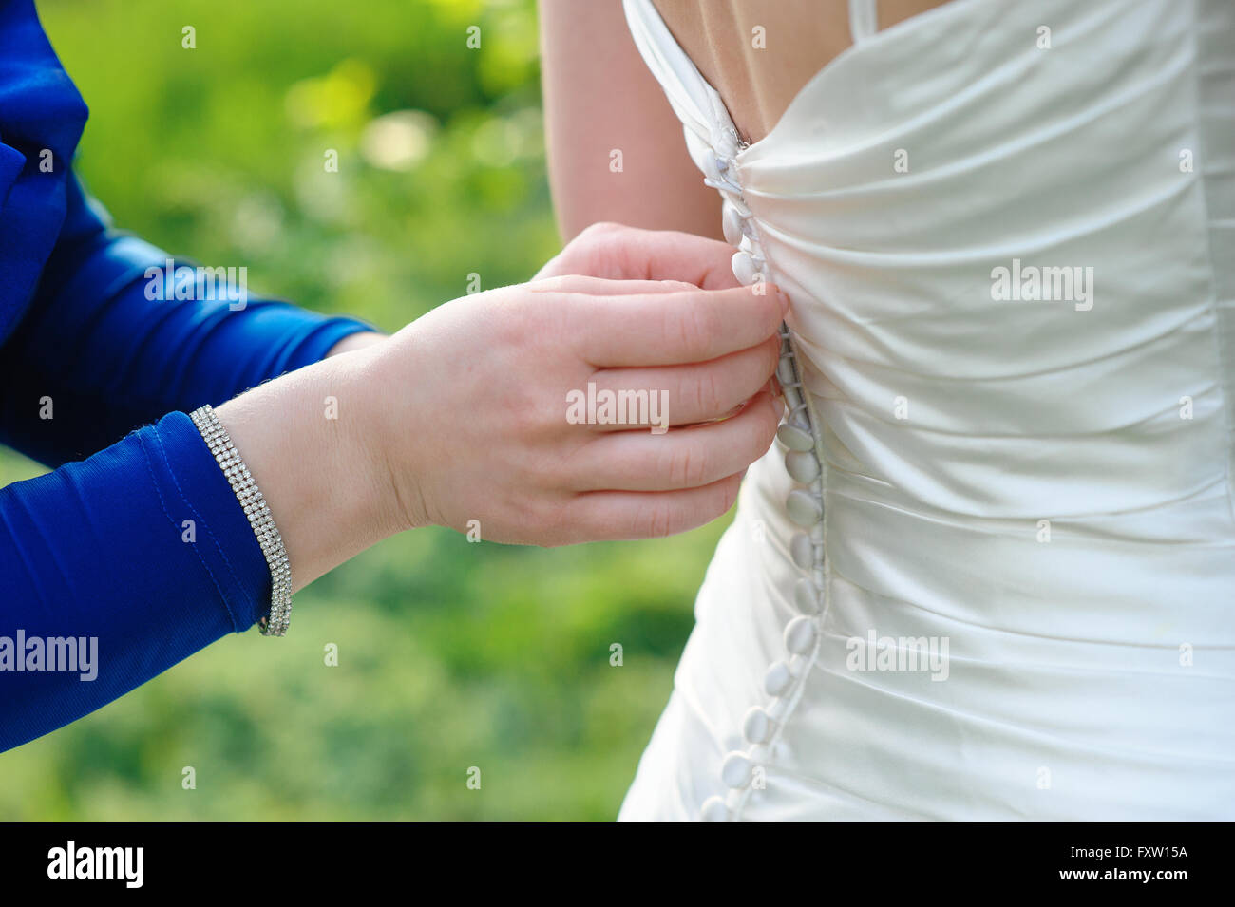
Measured end to end, the sparkling bracelet near (x=256, y=519) is approximately 6.3 cm.
The estimated depth of the sparkling bracelet near (x=256, y=519) from the camera is 45.5 cm.
